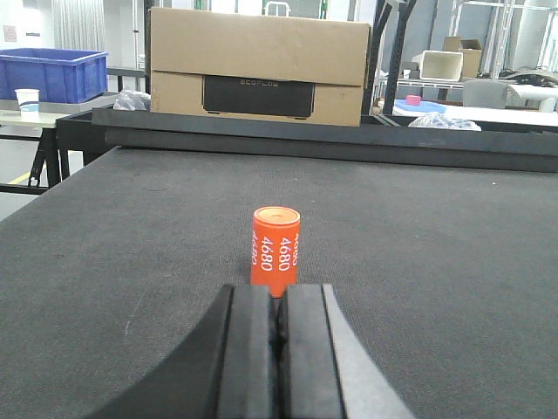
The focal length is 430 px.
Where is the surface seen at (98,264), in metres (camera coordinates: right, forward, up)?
(-0.183, 0.469, -0.079)

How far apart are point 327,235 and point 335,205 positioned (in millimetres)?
119

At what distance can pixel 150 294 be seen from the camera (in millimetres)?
416

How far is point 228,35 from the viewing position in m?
0.886

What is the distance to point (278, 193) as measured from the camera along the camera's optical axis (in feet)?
2.345

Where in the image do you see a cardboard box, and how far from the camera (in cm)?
[257, 66], 90.3 cm

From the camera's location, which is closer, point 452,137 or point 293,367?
point 293,367

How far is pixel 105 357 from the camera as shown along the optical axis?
334 millimetres

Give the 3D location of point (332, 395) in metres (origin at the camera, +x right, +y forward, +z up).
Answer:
(0.011, 0.073, -0.034)

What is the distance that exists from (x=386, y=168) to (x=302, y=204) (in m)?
0.314

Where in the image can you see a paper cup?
(27, 98)

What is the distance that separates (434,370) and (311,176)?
508 mm

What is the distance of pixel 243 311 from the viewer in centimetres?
9.6

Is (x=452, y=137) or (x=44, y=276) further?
(x=452, y=137)

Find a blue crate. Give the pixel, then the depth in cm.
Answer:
[53, 73], 141.2 cm

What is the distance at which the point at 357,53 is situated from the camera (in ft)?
2.977

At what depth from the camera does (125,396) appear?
0.235 feet

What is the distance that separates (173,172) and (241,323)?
2.381ft

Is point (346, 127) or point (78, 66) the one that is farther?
point (78, 66)

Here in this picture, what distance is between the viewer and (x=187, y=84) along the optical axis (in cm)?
90.9
